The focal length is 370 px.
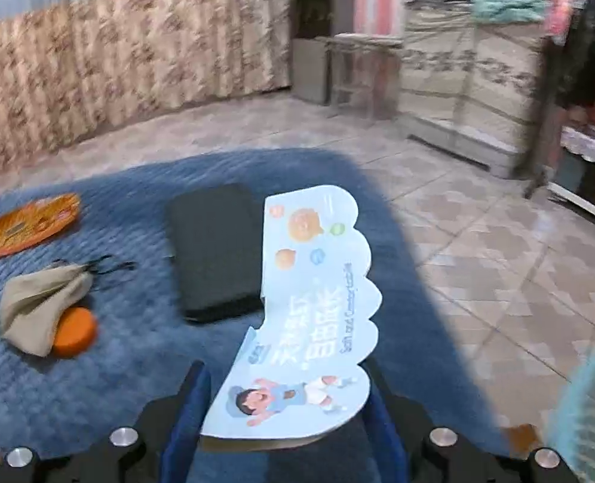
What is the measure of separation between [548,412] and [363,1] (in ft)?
9.079

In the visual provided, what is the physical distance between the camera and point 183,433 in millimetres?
76

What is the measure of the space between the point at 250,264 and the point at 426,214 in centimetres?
122.7

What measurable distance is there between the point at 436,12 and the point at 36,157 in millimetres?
2485

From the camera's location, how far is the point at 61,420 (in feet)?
0.548

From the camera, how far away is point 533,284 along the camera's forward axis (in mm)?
1043

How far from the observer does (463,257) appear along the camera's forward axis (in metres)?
1.148

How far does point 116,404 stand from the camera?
7.17 inches

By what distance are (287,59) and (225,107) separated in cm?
72.0

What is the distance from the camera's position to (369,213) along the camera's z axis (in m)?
0.349

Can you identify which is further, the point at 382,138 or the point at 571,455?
the point at 382,138

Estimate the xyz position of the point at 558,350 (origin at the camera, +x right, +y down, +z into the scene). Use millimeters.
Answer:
(742, 289, 815)

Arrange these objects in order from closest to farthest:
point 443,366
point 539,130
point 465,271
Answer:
point 443,366
point 465,271
point 539,130

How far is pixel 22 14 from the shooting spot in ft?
4.491

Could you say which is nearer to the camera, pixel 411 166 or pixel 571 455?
pixel 571 455

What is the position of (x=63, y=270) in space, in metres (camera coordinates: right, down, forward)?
(-0.181, 0.020, 0.243)

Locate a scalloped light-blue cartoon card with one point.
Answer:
(307, 321)

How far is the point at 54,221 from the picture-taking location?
0.318m
